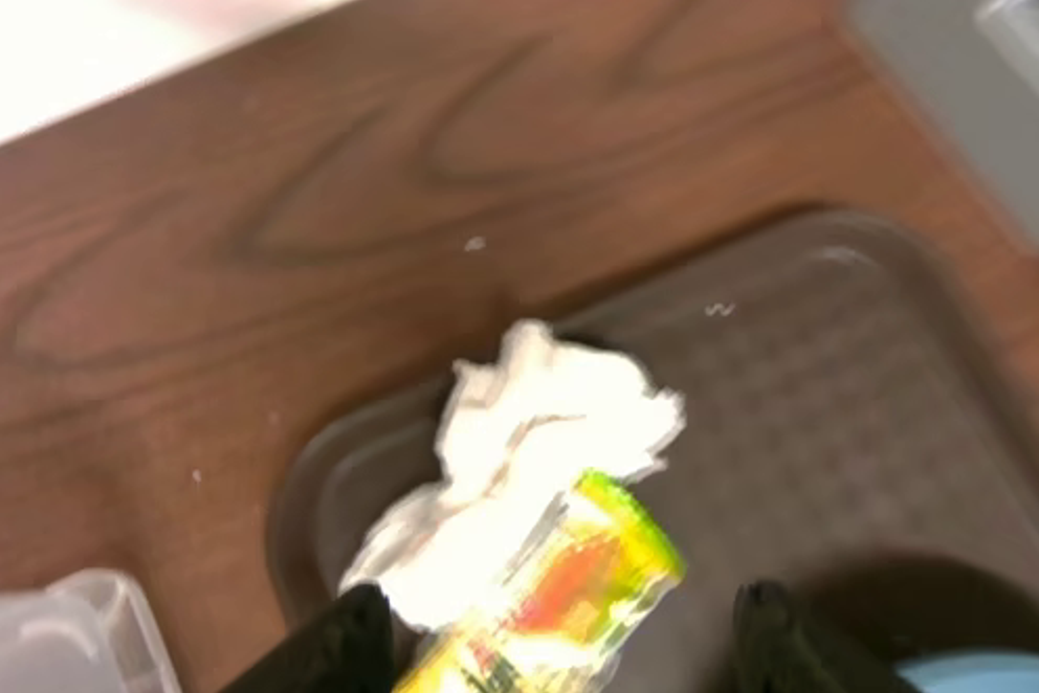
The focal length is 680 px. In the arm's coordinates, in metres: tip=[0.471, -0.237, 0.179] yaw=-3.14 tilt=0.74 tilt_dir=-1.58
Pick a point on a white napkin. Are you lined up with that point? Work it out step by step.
White napkin: at (560, 413)
Spot straight below the gripper: (549, 591)
Error right in the picture ≈ 0.003 m
Error up in the picture ≈ 0.064 m
Picture right, in the arm's axes = (cos(yaw), sin(yaw)) = (cos(-3.14), sin(-3.14)) = (-1.000, -0.002)
Picture up, in the arm's axes = (-sin(yaw), cos(yaw)) = (0.002, -1.000)
Move = error right * picture right + error up * picture up = 0.003 * (-1.000, -0.002) + 0.064 * (0.002, -1.000) = (-0.003, -0.064) m
New position = tip + move = (0.471, -0.237) + (-0.003, -0.064) = (0.468, -0.301) m
Length of the move = sqrt((-0.003)^2 + (-0.064)^2) = 0.064 m
Lined up (within 0.02 m)? 0.064 >= 0.02, so no
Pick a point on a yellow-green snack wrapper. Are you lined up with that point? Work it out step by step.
Yellow-green snack wrapper: at (507, 677)
Spot straight below the gripper: (549, 591)
Error right in the picture ≈ -0.015 m
Error up in the picture ≈ -0.030 m
Picture right, in the arm's axes = (cos(yaw), sin(yaw)) = (cos(-3.14), sin(-3.14)) = (-1.000, -0.002)
Picture up, in the arm's axes = (-sin(yaw), cos(yaw)) = (0.002, -1.000)
Move = error right * picture right + error up * picture up = -0.015 * (-1.000, -0.002) + (-0.030) * (0.002, -1.000) = (0.015, 0.030) m
New position = tip + move = (0.471, -0.237) + (0.015, 0.030) = (0.486, -0.207) m
Length of the move = sqrt(0.015^2 + 0.030^2) = 0.034 m
Lined up (within 0.02 m)? 0.034 >= 0.02, so no
